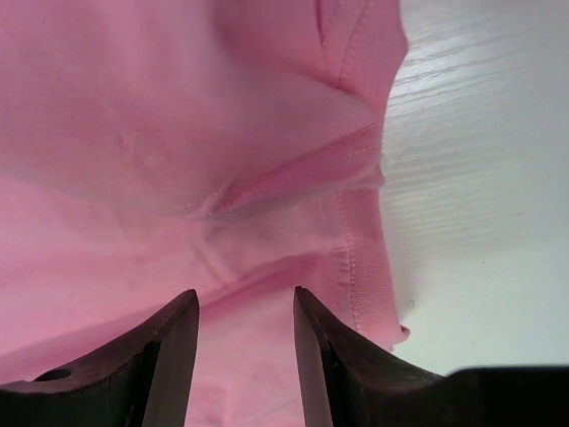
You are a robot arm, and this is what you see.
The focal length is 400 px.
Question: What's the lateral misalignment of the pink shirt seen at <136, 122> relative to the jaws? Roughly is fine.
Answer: Left: 4 centimeters

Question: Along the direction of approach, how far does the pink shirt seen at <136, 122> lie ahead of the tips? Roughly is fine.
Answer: 4 centimeters

